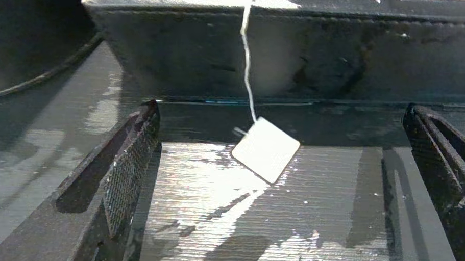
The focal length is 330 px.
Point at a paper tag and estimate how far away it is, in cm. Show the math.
Pixel: (265, 151)
Opposite edges: (245, 135), (287, 164)
Apparent span = sqrt((287 - 245)^2 + (164 - 135)^2) = 51 px
Actual span: about 2.1 cm
Depth = focal length * actual span / apparent span = 330 * 2.1 / 51 = 13.6 cm
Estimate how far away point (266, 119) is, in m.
0.140
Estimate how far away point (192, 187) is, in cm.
13.0
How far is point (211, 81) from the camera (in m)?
0.125
